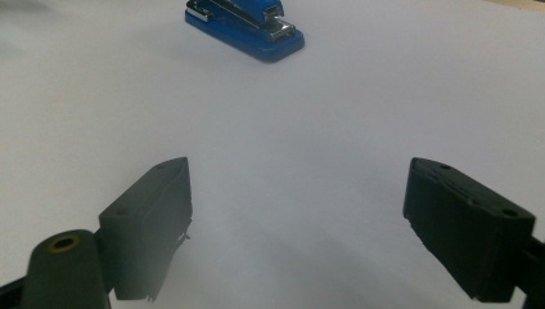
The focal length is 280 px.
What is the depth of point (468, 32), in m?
0.263
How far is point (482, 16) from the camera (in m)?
0.284
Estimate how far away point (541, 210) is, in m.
0.140
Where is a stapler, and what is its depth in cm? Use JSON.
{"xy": [248, 25], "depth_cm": 24.3}
